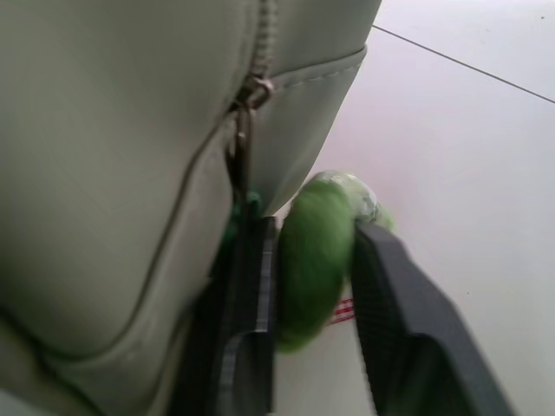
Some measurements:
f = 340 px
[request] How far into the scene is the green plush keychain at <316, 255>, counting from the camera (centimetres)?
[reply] 7.8 centimetres
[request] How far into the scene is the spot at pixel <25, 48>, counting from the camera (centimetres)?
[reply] 4.7 centimetres
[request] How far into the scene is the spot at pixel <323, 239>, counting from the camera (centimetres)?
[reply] 7.8 centimetres
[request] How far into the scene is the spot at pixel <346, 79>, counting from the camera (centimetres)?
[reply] 9.5 centimetres
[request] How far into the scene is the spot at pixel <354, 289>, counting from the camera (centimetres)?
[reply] 7.7 centimetres
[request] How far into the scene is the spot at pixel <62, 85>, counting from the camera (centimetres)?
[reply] 4.7 centimetres
